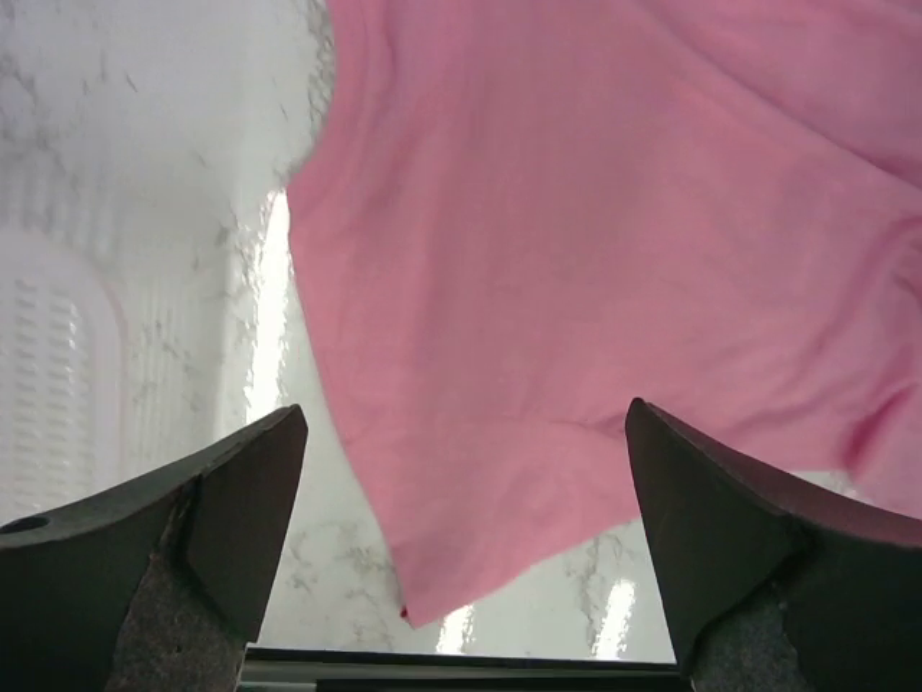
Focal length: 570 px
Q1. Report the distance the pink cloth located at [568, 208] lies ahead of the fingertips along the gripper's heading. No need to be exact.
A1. 19 centimetres

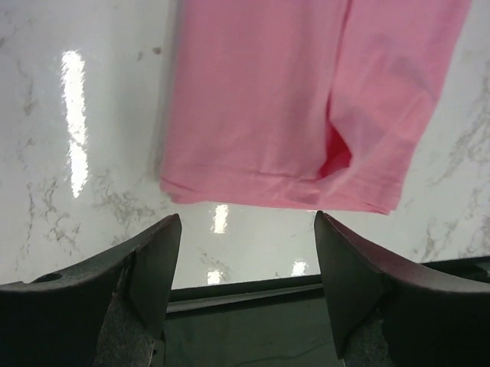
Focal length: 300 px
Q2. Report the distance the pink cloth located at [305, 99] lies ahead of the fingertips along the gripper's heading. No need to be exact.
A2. 12 centimetres

